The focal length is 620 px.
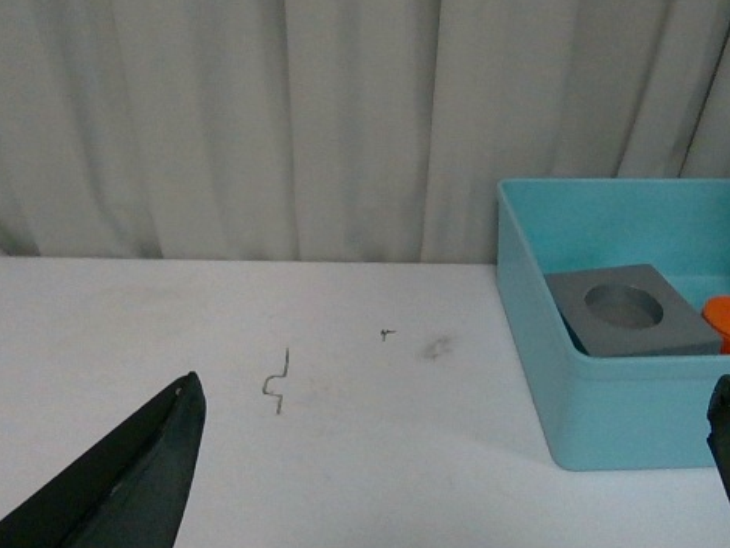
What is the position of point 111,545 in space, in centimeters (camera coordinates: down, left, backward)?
(3.2, 3.0, -7.6)

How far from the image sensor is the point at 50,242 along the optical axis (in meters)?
0.602

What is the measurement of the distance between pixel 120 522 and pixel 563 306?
0.366 meters

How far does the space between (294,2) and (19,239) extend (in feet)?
1.217

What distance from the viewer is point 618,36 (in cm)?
47.3

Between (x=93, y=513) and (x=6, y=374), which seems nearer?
(x=93, y=513)

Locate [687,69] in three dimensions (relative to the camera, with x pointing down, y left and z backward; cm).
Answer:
(-16.3, -25.7, -47.6)

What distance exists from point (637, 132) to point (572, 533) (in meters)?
0.325

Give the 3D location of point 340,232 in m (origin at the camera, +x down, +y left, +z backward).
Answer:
(-0.040, 0.022, -0.583)

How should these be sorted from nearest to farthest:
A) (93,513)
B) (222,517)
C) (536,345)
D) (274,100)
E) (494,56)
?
(93,513), (222,517), (536,345), (494,56), (274,100)

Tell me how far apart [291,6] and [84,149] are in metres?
0.225

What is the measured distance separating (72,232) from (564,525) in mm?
492

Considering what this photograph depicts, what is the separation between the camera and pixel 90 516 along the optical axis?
0.234 feet

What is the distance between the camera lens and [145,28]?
45.9cm

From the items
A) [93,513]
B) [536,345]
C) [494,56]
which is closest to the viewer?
[93,513]

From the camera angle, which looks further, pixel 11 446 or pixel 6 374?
pixel 6 374

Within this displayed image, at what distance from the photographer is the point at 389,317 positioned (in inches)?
20.99

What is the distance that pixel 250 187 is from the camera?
0.552 m

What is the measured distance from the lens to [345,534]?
363 mm

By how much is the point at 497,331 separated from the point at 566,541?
19.0 cm

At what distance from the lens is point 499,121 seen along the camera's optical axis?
1.647 ft

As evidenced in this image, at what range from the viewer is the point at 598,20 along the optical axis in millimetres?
467
